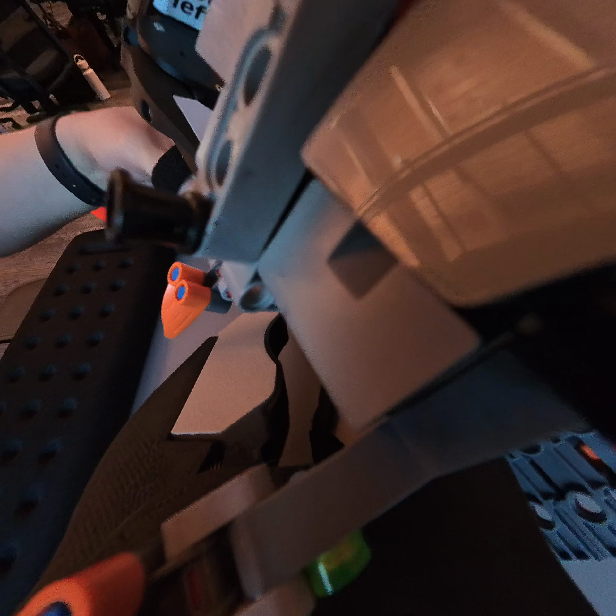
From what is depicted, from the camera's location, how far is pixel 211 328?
187 millimetres

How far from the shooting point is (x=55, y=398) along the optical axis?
0.508 feet

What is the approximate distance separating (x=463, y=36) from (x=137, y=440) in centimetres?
9.0

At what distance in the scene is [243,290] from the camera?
2.57 inches

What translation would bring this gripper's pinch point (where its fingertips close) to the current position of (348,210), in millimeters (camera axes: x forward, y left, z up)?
(-115, -8, 1)

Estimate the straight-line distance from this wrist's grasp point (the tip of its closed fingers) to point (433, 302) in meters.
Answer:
0.119

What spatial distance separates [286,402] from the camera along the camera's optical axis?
0.083 metres

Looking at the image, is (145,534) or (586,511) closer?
(145,534)

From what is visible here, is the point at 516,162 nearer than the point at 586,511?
Yes

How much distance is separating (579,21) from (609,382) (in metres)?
0.039

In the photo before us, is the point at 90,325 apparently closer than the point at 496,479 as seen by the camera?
No

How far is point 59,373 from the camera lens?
16.3 centimetres

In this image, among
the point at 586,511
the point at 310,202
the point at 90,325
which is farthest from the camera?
the point at 90,325

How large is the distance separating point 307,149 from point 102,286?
21.8 cm

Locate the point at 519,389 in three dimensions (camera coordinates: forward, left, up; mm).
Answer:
(40, -33, -13)

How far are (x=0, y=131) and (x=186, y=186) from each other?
2185mm

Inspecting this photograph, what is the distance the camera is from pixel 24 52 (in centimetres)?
148.2

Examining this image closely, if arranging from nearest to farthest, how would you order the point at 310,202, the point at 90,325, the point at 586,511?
the point at 310,202
the point at 586,511
the point at 90,325

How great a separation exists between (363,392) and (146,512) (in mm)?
45

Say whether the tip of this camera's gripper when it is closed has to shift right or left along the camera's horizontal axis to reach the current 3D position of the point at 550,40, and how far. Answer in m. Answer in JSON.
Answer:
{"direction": "right", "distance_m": 0.026}

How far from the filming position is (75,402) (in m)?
0.153

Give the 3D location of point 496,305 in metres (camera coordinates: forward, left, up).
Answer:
(0.034, -0.025, 0.000)

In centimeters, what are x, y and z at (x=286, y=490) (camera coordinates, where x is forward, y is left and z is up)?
(5.0, 0.4, -3.5)

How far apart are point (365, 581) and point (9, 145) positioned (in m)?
0.313

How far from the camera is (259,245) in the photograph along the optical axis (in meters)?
0.056

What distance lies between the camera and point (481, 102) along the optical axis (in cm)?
2.7

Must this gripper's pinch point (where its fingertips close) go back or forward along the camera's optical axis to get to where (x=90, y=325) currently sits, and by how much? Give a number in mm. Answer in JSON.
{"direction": "forward", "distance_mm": 25}
